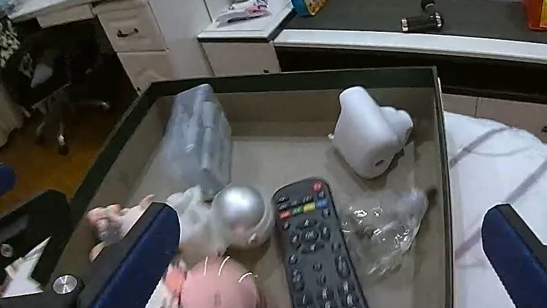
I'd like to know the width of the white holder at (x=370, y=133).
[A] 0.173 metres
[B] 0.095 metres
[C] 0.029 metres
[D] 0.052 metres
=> D
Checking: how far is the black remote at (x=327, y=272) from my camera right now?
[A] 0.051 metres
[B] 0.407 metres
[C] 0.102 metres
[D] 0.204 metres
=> D
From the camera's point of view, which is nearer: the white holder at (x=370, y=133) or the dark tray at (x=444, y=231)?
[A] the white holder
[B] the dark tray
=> B
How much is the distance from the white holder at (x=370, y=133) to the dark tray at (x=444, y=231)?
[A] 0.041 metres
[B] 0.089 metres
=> B
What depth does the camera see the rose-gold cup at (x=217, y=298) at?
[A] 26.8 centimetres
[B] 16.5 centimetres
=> B
